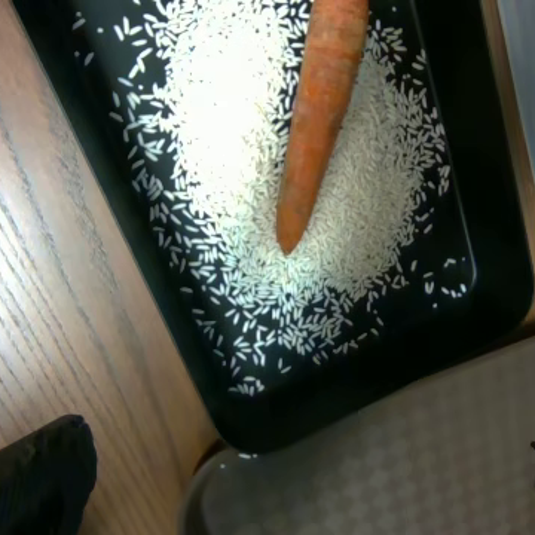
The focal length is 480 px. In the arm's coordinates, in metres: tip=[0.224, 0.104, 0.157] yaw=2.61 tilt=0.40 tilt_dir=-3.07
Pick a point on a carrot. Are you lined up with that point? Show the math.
Carrot: pixel (335, 39)
Going straight down, the gripper lands at: (207, 261)
Gap right in the picture ≈ 0.056 m
Gap up in the picture ≈ 0.105 m
Picture right, in the arm's axes = (cos(yaw), sin(yaw)) = (cos(2.61), sin(2.61)) = (-0.862, 0.507)
Picture up, in the arm's axes = (-sin(yaw), cos(yaw)) = (-0.507, -0.862)
Move = gap right · picture right + gap up · picture up = 0.056 · (-0.862, 0.507) + 0.105 · (-0.507, -0.862) = (-0.102, -0.062) m
Target = tip + move = (0.224, 0.104) + (-0.102, -0.062) = (0.122, 0.042) m
Length of the move = √((-0.102)² + (-0.062)²) = 0.119 m
Lined up (within 0.02 m)? 0.119 ≥ 0.02, so no
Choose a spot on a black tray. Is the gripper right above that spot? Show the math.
Black tray: pixel (434, 336)
Going straight down, the gripper lands at: (207, 261)
Gap right in the picture ≈ 0.132 m
Gap up in the picture ≈ -0.052 m
Picture right, in the arm's axes = (cos(yaw), sin(yaw)) = (cos(2.61), sin(2.61)) = (-0.862, 0.507)
Picture up, in the arm's axes = (-sin(yaw), cos(yaw)) = (-0.507, -0.862)
Move = gap right · picture right + gap up · picture up = 0.132 · (-0.862, 0.507) + (-0.052) · (-0.507, -0.862) = (-0.087, 0.112) m
Target = tip + move = (0.224, 0.104) + (-0.087, 0.112) = (0.137, 0.216) m
Length of the move = √((-0.087)² + 0.112²) = 0.142 m
Lined up (within 0.02 m)? 0.142 ≥ 0.02, so no
